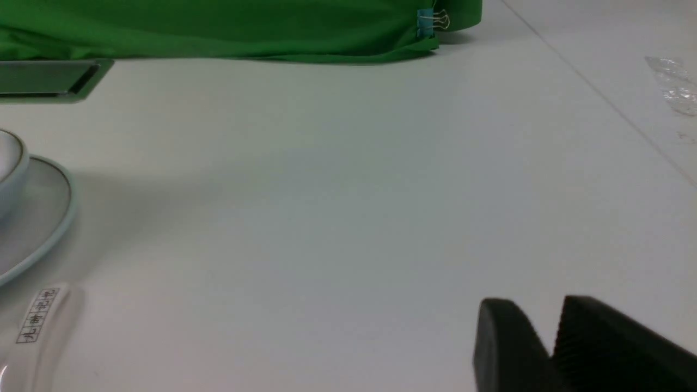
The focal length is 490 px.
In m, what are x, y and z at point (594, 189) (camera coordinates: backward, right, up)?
(-0.400, 0.190, 0.012)

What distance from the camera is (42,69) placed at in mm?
571

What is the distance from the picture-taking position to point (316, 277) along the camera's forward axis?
318mm

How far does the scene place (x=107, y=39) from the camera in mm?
603

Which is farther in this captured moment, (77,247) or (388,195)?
(388,195)

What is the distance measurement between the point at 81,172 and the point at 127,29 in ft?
0.893

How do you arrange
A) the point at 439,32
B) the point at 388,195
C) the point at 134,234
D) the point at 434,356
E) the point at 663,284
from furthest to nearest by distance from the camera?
the point at 439,32 → the point at 388,195 → the point at 134,234 → the point at 663,284 → the point at 434,356

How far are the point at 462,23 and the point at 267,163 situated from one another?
39.3 cm

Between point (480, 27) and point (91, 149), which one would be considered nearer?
point (91, 149)

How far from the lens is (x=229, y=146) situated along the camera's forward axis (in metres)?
0.452

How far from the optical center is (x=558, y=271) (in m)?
0.326

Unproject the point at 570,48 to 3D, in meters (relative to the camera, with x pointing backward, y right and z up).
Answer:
(-0.670, 0.286, 0.212)

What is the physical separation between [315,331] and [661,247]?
0.808ft

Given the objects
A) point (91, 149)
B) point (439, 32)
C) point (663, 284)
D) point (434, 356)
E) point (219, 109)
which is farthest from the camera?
point (439, 32)

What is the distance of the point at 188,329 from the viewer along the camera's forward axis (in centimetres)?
28.4

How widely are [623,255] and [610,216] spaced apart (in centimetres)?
4.4

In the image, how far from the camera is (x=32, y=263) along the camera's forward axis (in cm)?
30.7

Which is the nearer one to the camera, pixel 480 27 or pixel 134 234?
pixel 134 234

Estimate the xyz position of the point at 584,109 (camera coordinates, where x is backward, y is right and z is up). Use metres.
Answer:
(-0.519, 0.235, 0.100)

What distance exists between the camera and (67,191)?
14.13 inches

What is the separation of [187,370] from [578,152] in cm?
36.8

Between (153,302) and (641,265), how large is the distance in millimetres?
313

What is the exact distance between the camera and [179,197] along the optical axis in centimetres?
38.6
